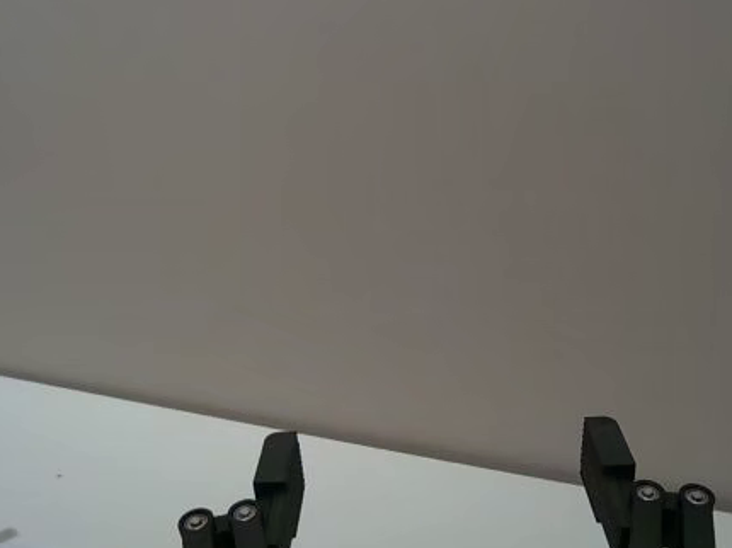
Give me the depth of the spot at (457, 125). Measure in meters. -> approx. 0.355 m
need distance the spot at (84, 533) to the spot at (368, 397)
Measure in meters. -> approx. 0.183 m
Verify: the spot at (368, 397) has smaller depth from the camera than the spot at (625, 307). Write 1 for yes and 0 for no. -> 0
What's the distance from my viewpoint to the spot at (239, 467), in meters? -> approx. 0.439 m
